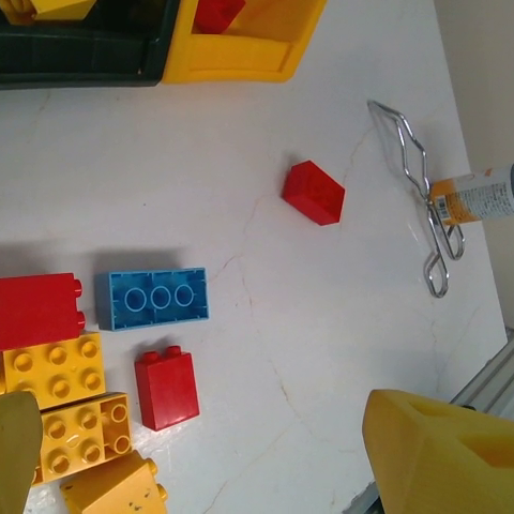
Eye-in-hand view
Question: If this photo were flipped vertically, which side of the yellow brick at (61,372) would the blue brick at (162,297) appear on, right or left? Format: JSON
Answer: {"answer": "right"}

Question: To move the blue brick at (162,297) farther from the middle of the picture, which way would it have to go, left or right? Format: JSON
Answer: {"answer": "left"}

Question: From the camera's view, is it untrue that the red lego at (166,384) is not to the right of the yellow brick at (61,372)? Format: JSON
Answer: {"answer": "yes"}

Question: If the red lego at (166,384) swapped spots with whatever lies at the centre of the frame, would the centre item head right or left? Format: JSON
Answer: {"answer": "left"}

